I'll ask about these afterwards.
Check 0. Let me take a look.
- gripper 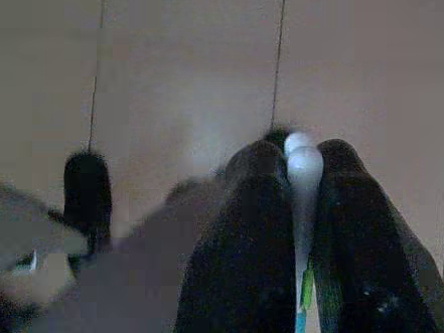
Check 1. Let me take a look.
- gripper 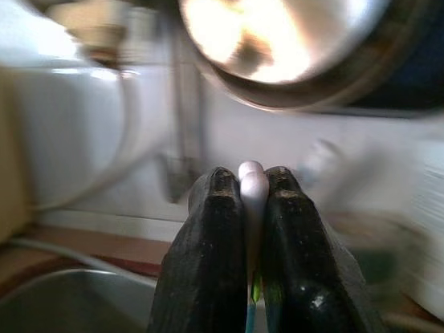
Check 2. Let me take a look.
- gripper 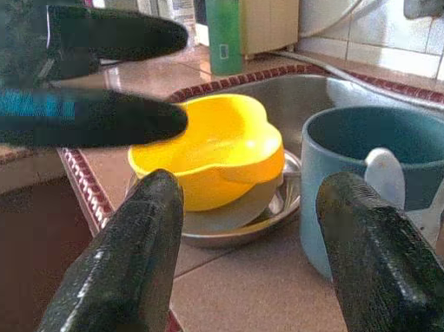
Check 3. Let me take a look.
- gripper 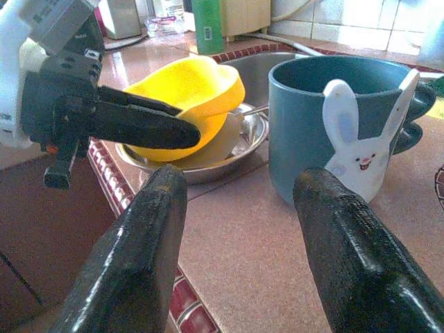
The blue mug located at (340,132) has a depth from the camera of 140 mm.
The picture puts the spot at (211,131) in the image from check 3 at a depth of 218 mm.
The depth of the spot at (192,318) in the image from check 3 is 152 mm.
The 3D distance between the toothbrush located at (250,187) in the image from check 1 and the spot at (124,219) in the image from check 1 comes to 479 mm.
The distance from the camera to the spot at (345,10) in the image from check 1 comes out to 295 mm.
